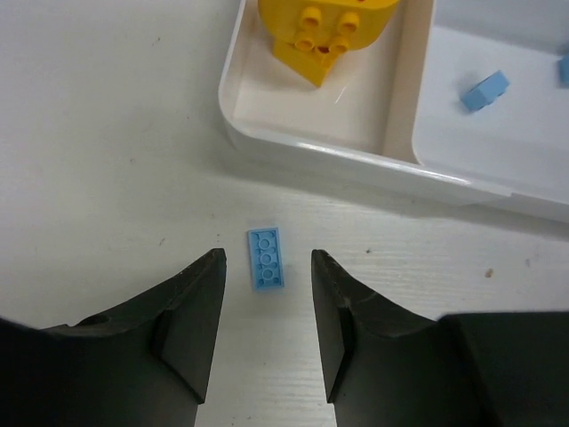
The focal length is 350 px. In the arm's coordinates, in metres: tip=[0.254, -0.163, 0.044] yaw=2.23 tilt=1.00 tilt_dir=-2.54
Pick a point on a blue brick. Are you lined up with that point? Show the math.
Blue brick: pixel (263, 242)
Spot straight below the gripper: (269, 256)
Error right in the picture ≈ -0.004 m
Error up in the picture ≈ 0.008 m
Picture right, in the arm's axes = (cos(yaw), sin(yaw)) = (cos(2.23), sin(2.23)) = (-0.612, 0.790)
Picture up, in the arm's axes = (-sin(yaw), cos(yaw)) = (-0.790, -0.612)
Move = error right · picture right + error up · picture up = -0.004 · (-0.612, 0.790) + 0.008 · (-0.790, -0.612) = (-0.004, -0.008) m
New position = tip + move = (0.254, -0.163) + (-0.004, -0.008) = (0.250, -0.171) m
Length of the move = √((-0.004)² + (-0.008)²) = 0.009 m
Lined up (within 0.02 m)? 0.009 < 0.02, so yes
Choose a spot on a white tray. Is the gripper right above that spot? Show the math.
White tray: pixel (386, 124)
Spot straight below the gripper: (269, 256)
Error right in the picture ≈ 0.064 m
Error up in the picture ≈ 0.073 m
Picture right, in the arm's axes = (cos(yaw), sin(yaw)) = (cos(2.23), sin(2.23)) = (-0.612, 0.790)
Picture up, in the arm's axes = (-sin(yaw), cos(yaw)) = (-0.790, -0.612)
Move = error right · picture right + error up · picture up = 0.064 · (-0.612, 0.790) + 0.073 · (-0.790, -0.612) = (-0.097, 0.006) m
New position = tip + move = (0.254, -0.163) + (-0.097, 0.006) = (0.157, -0.157) m
Length of the move = √((-0.097)² + 0.006²) = 0.097 m
Lined up (within 0.02 m)? 0.097 ≥ 0.02, so no
